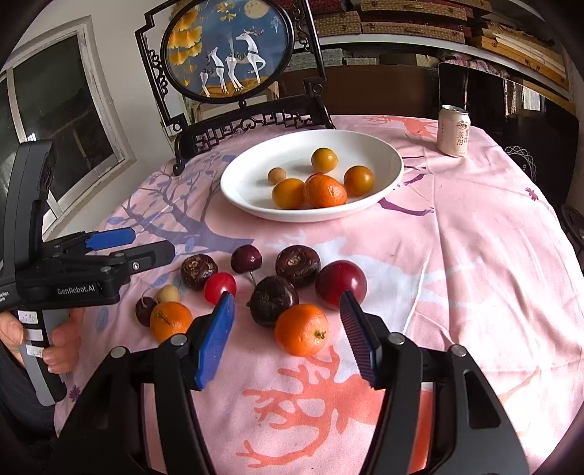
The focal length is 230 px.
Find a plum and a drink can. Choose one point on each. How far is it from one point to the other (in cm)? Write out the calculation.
Plum: at (341, 284), depth ≈ 15.4 cm
Drink can: at (453, 130), depth ≈ 28.0 cm
Difference across the image ≈ 33.2 cm
Depth difference = 28.0 - 15.4 = 12.6 cm
Distance = √(difference across the image² + depth difference²) = √(33.2² + 12.6²) = 35.5 cm
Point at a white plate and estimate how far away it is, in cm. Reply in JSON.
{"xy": [379, 145], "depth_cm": 31.0}
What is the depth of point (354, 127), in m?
0.47
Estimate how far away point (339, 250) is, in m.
0.21
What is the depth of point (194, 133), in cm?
48.5
